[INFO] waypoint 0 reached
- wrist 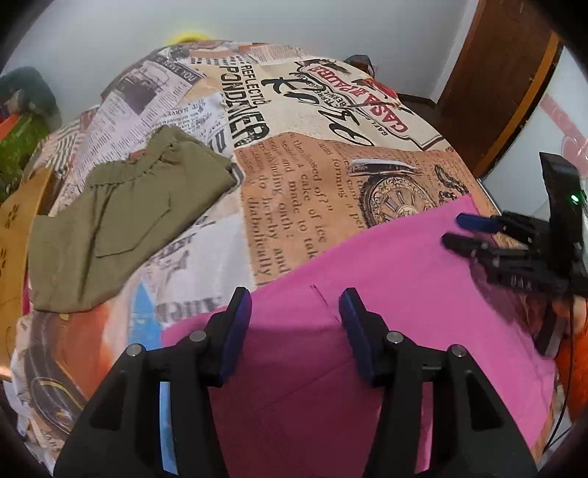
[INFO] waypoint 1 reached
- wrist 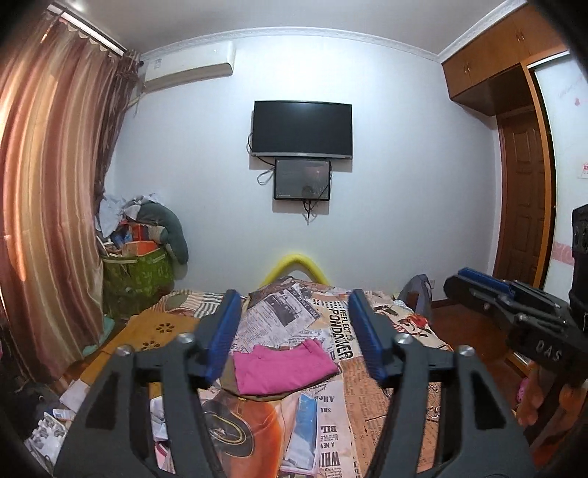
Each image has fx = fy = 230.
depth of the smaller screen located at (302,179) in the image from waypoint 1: 1.54 meters.
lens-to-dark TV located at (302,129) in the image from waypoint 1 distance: 1.48 meters.
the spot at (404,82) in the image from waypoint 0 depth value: 1.43 meters.
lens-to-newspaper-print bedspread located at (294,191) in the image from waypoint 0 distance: 0.17 meters.
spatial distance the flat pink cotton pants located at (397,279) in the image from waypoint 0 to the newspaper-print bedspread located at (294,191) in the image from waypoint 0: 0.10 meters.
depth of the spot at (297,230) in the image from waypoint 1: 1.67 meters.
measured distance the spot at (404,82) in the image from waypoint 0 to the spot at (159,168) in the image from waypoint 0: 2.04 meters.
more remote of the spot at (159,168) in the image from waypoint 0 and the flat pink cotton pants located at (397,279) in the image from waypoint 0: The spot at (159,168) in the image from waypoint 0.
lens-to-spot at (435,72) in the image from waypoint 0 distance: 1.35 meters.
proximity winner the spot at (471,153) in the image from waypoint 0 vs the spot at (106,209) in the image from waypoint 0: The spot at (106,209) in the image from waypoint 0.
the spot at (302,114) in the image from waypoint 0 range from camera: 0.26 meters.
